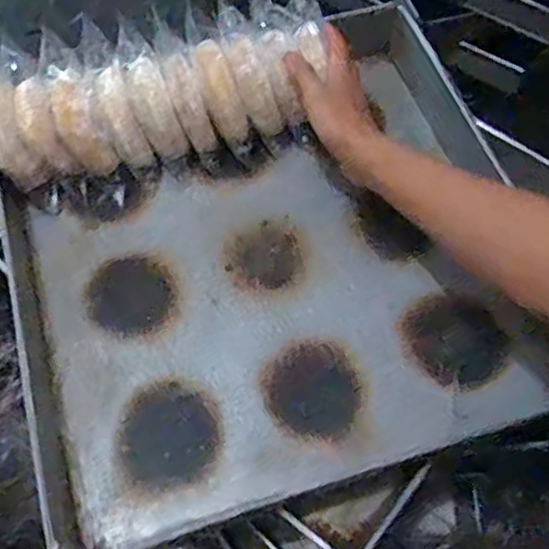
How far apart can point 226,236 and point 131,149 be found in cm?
11.3

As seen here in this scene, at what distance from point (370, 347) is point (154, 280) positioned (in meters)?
0.192

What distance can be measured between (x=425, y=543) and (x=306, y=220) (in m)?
0.468

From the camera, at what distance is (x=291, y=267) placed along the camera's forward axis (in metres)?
0.566

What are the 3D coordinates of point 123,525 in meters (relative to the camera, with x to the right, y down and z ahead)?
(-0.109, 0.181, 0.465)

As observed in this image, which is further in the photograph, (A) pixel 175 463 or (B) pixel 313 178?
(B) pixel 313 178

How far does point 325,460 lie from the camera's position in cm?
48.7

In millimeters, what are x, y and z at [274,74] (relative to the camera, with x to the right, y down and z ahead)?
(0, -172, 551)

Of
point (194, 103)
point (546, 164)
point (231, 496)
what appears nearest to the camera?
point (231, 496)

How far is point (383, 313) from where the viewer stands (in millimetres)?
547

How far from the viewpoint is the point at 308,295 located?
0.556 metres

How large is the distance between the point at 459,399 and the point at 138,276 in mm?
283

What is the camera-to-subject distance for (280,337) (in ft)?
1.759

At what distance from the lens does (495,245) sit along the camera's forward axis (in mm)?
461

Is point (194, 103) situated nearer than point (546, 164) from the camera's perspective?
Yes

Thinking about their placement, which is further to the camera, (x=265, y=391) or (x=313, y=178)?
(x=313, y=178)

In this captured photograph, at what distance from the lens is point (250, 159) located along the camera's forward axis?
602mm

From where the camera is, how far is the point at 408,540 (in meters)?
0.814

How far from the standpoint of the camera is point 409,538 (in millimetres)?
815

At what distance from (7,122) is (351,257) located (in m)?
0.311

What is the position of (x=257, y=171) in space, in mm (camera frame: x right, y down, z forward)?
(-16, -97, 602)

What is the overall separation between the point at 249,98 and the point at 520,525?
0.597 m

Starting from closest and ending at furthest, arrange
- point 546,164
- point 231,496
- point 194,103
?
point 231,496 → point 194,103 → point 546,164
